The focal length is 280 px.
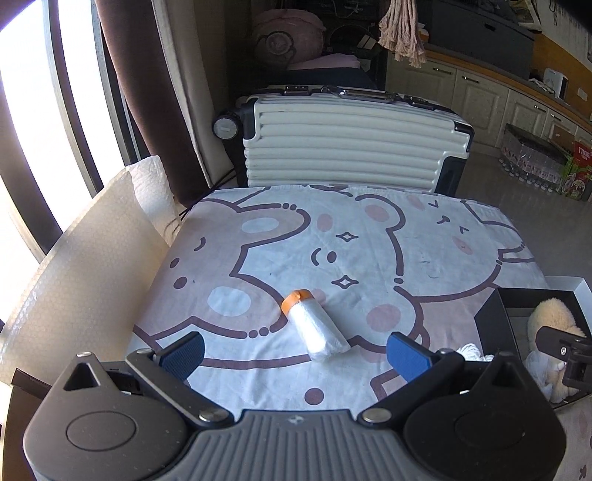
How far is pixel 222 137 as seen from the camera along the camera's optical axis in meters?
0.49

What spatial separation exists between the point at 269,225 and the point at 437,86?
1.21 metres

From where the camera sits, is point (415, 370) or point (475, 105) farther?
point (475, 105)

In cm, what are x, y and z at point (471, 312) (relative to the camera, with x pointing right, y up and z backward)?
(26.0, -6.1, -34.7)

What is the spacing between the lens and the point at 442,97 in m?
1.03

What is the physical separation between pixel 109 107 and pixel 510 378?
64.8 cm

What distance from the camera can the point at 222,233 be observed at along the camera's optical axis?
47.8cm

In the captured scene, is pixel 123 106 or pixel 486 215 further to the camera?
pixel 486 215

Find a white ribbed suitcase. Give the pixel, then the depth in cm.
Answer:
(351, 144), 49.3 cm

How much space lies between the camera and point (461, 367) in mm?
80

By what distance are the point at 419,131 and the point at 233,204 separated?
0.40 m

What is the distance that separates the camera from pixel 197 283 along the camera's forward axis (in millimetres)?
402

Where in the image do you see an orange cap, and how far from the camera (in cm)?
(296, 299), 32.6 cm

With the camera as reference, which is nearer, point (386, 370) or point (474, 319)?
point (386, 370)

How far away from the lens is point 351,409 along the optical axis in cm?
27.3

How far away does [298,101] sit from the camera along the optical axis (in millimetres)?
446

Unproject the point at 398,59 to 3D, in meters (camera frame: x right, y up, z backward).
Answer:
(0.181, 0.373, -0.357)

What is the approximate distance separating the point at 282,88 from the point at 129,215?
0.42 m

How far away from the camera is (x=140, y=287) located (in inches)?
15.94

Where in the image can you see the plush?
(547, 318)
